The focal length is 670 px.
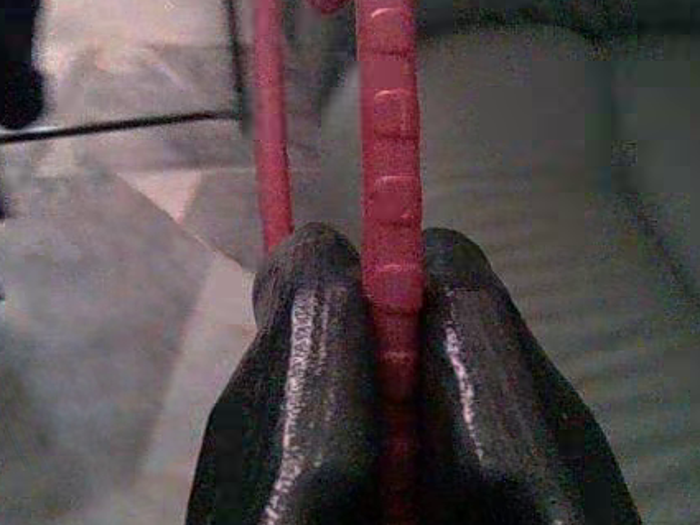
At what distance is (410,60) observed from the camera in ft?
0.241

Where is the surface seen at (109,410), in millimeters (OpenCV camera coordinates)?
(-298, 183, 833)

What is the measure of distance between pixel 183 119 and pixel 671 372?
2.776 ft

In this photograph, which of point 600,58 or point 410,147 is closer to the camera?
point 410,147

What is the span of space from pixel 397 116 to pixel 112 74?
1183mm

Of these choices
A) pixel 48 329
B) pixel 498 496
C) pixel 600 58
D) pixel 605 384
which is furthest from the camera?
pixel 48 329

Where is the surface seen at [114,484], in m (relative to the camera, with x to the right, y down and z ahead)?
(-0.275, 0.258, 0.792)

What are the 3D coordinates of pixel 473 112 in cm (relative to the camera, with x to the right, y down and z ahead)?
(9.8, -12.0, 53.3)

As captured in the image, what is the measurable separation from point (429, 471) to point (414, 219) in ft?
0.084

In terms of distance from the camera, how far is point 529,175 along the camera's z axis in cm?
51.1

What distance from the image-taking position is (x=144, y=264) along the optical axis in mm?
940

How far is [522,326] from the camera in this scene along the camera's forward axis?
0.071 metres

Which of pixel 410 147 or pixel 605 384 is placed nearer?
pixel 410 147

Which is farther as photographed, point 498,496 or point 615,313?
point 615,313

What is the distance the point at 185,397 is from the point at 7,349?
0.244m

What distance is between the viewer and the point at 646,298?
477 mm

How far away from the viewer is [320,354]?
6.5cm

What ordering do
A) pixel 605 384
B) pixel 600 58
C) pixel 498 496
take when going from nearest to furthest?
1. pixel 498 496
2. pixel 605 384
3. pixel 600 58

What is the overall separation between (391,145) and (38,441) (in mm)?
860

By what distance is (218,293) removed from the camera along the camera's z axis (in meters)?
0.926

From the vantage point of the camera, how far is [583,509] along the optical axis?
60 mm

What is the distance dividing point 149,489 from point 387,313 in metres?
0.802

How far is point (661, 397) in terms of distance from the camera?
0.441 m
